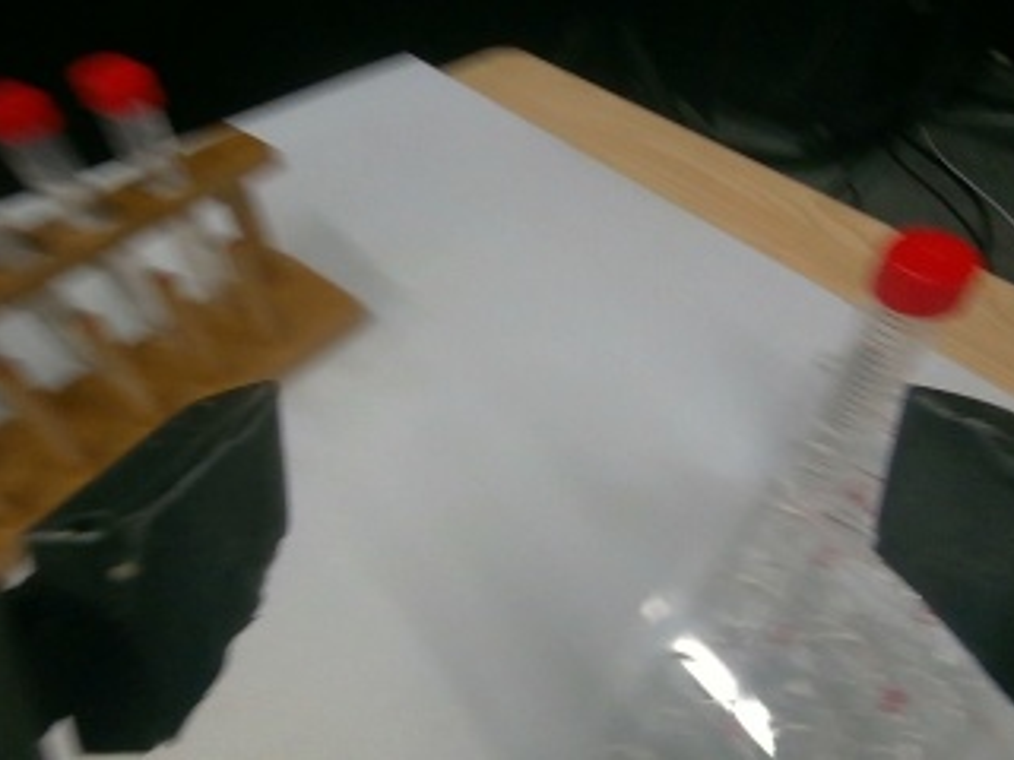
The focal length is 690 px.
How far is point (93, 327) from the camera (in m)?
0.244
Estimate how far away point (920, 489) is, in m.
0.078
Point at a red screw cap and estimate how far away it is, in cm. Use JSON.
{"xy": [7, 109], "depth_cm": 22.9}
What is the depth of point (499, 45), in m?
1.402
